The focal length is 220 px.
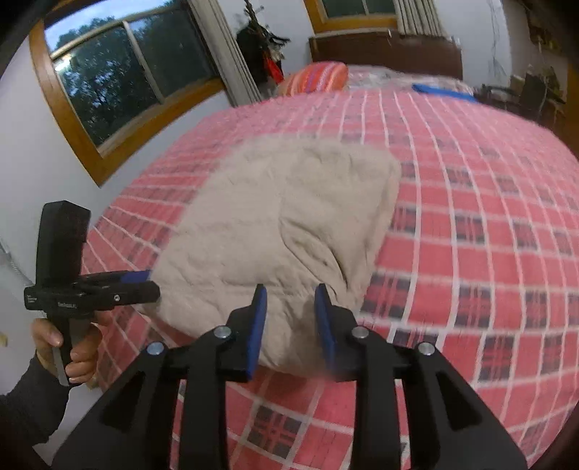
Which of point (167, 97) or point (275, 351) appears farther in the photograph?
point (167, 97)

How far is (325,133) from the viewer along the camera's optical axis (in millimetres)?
464

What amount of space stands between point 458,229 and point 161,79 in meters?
2.129

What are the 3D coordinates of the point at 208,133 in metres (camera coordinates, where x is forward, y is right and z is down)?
(0.702, -0.306, -0.385)

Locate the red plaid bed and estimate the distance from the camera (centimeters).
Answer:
[470, 224], 21.4 centimeters

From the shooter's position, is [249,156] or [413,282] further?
[249,156]

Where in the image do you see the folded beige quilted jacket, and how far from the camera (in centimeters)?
[286, 220], 18.7 centimeters

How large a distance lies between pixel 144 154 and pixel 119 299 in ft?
5.295

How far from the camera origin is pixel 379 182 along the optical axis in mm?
212

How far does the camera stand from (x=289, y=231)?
178 millimetres

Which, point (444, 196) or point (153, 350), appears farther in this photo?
point (444, 196)

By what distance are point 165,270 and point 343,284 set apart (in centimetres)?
16.8

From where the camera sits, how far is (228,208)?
0.218 metres

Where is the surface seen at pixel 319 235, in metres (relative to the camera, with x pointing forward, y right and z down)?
(0.172, 0.020, -0.003)

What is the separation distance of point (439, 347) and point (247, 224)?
210mm

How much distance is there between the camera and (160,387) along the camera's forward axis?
0.052 m

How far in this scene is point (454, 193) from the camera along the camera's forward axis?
0.259 metres

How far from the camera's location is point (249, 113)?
2.378 feet

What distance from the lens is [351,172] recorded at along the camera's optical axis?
217 millimetres
